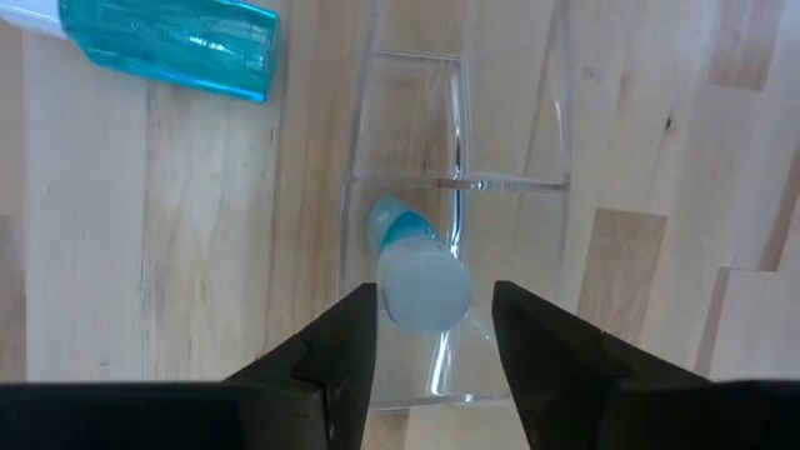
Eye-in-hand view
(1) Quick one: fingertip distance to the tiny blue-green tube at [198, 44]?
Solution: 5.0 in
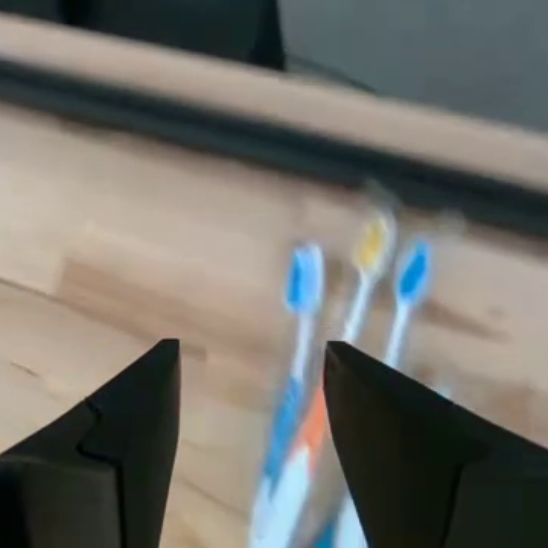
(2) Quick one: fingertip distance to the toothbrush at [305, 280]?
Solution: 5.4 in
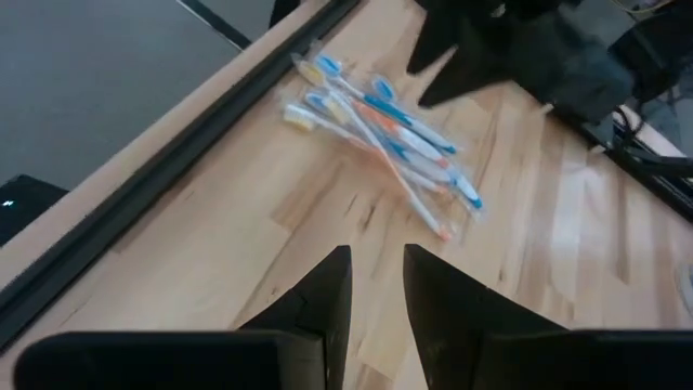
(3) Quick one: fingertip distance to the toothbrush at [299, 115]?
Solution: 10.0 in
